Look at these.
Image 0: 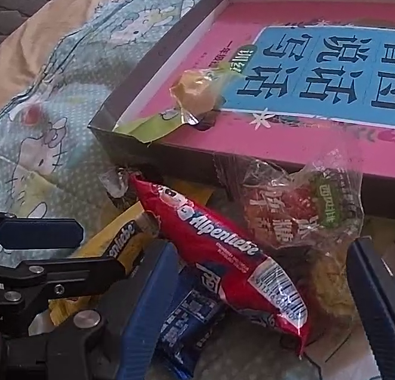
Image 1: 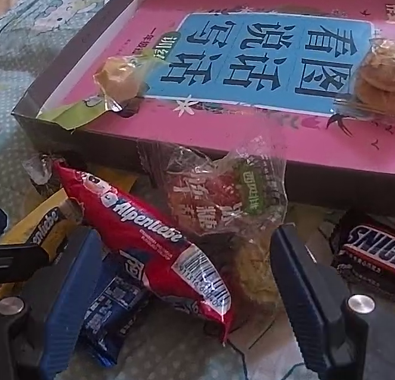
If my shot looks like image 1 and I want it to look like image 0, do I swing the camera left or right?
Left.

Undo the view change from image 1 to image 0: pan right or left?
Right.

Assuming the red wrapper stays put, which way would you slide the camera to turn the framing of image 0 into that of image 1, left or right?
Right.

